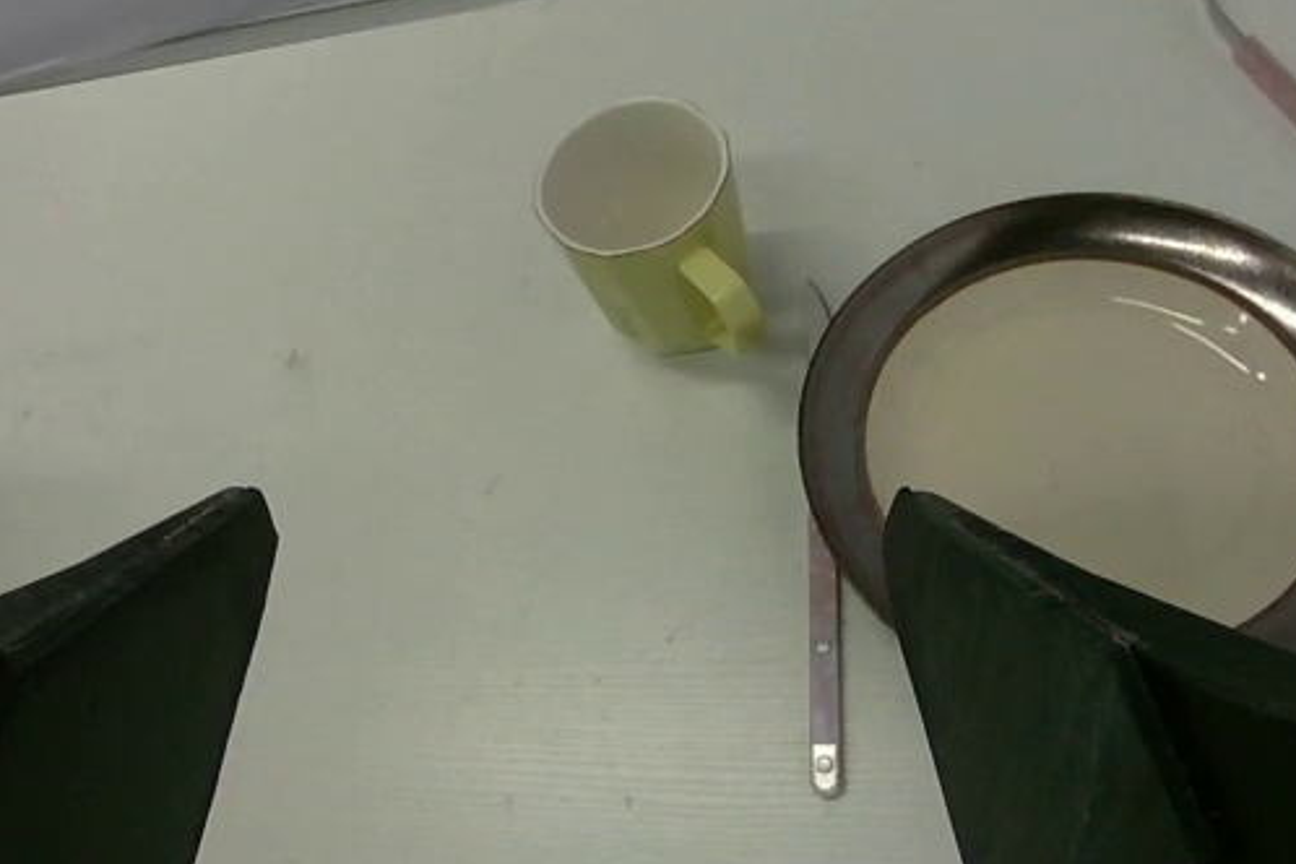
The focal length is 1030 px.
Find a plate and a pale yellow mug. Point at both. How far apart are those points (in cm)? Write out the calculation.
Plate: pixel (1120, 376), depth ≈ 43.0 cm
Pale yellow mug: pixel (636, 193), depth ≈ 43.3 cm
Offset in the image plane ≈ 21.8 cm
Depth offset = 43.3 - 43.0 = 0.3 cm
Total distance = √(offset in the image plane² + depth offset²) = √(21.8² + 0.3²) = 21.8 cm
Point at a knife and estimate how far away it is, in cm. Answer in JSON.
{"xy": [826, 576], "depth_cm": 42.9}
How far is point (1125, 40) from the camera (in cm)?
50.5
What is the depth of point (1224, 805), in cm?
6.9
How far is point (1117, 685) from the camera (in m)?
0.083
